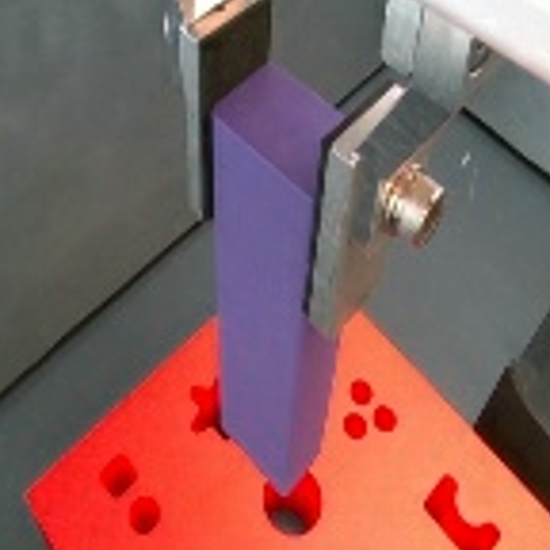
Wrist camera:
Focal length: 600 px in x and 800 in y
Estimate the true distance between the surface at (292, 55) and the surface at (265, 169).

About 434 mm

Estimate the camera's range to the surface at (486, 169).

About 579 mm

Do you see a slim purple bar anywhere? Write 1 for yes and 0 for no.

1

